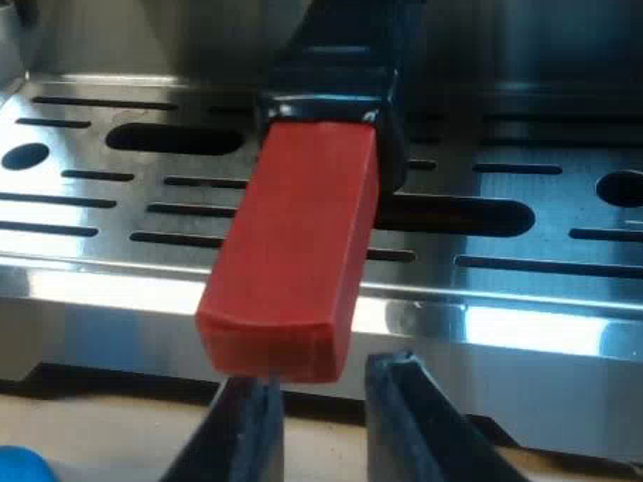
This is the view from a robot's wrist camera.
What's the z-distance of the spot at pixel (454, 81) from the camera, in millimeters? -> around 335 millimeters
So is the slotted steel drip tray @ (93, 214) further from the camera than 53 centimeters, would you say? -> no
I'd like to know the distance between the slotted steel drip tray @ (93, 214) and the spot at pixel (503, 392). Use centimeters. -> around 15.3 centimeters
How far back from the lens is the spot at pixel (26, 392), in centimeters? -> around 32.1 centimeters
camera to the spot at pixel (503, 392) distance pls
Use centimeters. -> around 25.0 centimeters
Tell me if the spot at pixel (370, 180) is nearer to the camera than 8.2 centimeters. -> no
